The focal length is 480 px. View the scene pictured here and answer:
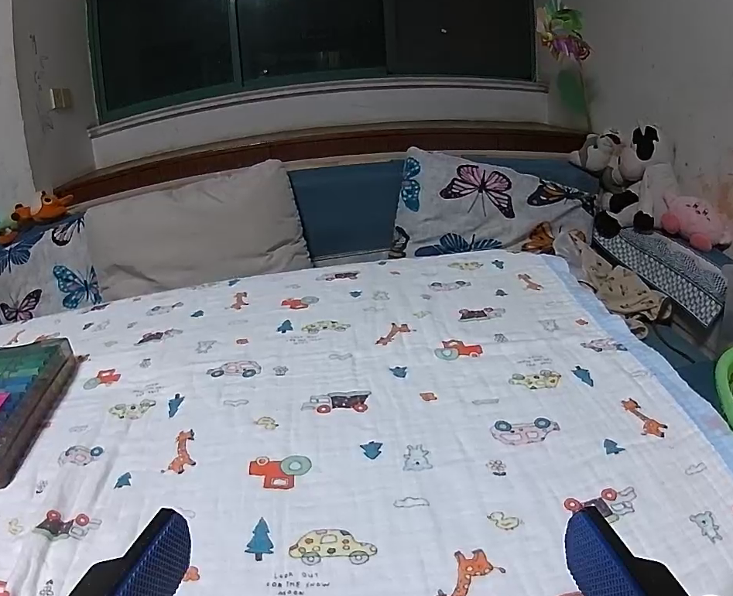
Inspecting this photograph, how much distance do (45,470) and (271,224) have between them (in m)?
0.988

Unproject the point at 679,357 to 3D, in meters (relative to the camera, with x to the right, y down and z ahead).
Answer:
(0.733, 0.111, 0.938)

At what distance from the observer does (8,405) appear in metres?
0.351

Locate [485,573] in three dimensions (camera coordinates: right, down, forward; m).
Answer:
(0.067, 0.151, 0.227)

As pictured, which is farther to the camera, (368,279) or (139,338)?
(368,279)

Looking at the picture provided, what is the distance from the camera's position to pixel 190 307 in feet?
1.963

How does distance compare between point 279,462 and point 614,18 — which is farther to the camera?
point 614,18

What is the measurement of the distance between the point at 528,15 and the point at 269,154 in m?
1.495

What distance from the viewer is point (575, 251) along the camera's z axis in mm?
1220

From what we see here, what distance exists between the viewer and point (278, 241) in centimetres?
126.5

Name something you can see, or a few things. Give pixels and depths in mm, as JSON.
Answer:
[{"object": "patterned bedspread", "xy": [375, 396], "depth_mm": 392}]

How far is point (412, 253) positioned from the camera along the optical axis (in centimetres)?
131.2

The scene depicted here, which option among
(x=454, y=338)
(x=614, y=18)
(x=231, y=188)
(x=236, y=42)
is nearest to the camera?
(x=454, y=338)

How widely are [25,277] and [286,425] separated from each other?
1283 mm

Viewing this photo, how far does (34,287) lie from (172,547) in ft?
4.789

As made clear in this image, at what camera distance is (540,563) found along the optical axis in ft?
0.750

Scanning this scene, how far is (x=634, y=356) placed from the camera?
423 millimetres

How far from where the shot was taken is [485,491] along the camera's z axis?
0.940ft
